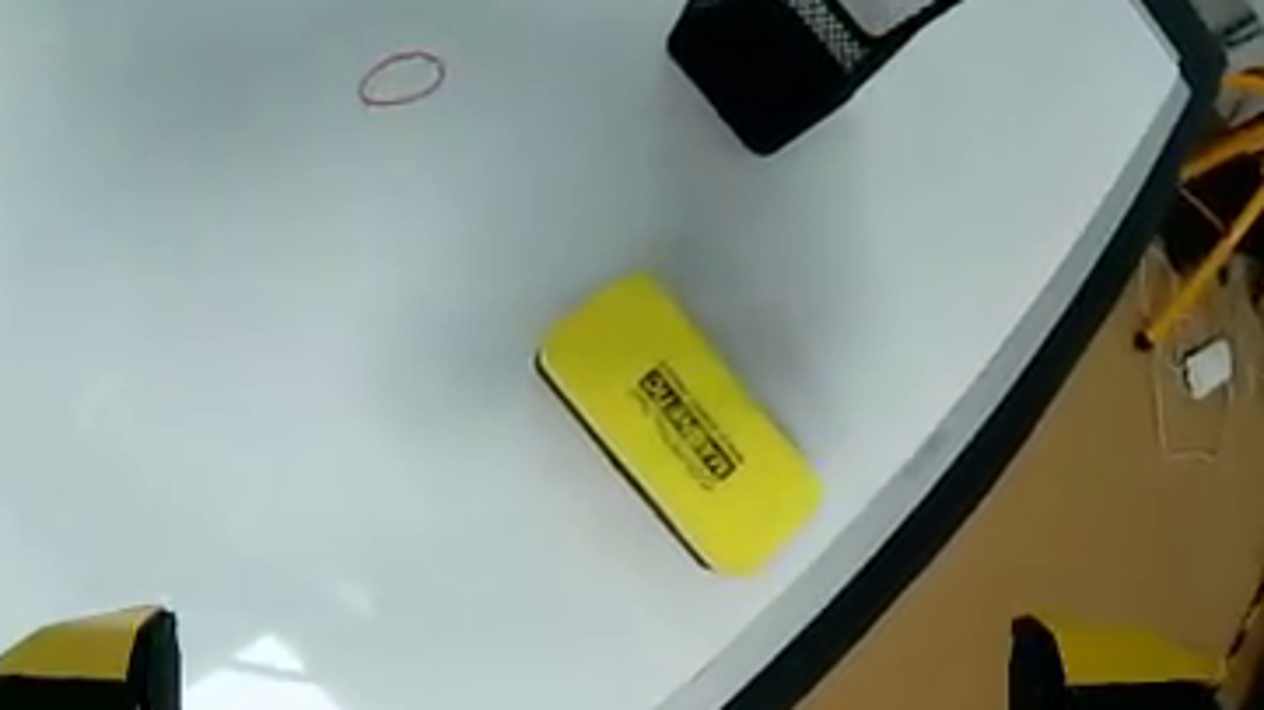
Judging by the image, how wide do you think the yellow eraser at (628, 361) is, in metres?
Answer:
roughly 0.052 m
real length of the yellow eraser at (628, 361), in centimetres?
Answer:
roughly 10.9 cm
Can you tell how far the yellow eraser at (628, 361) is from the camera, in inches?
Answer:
roughly 9.9 in
